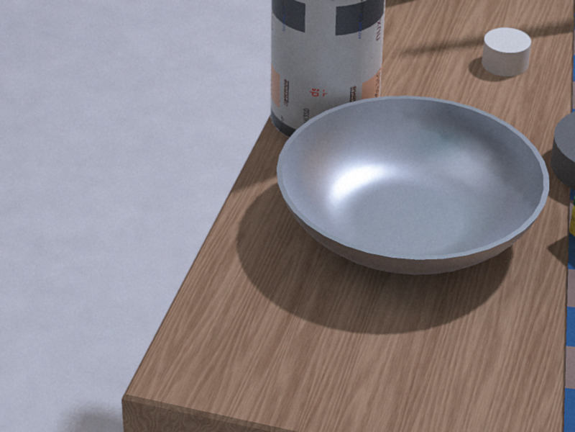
Query: How far is the bowl from where the picture was taken in cm?
Result: 95.0 centimetres
Query: How wide is the cap, for grasping purposes in cm?
Result: 2.9 centimetres
Query: Calculate the distance from the bowl @ column 412, row 183 to the cap @ column 506, row 52. Report lengths in cm.
Result: 13.6 centimetres
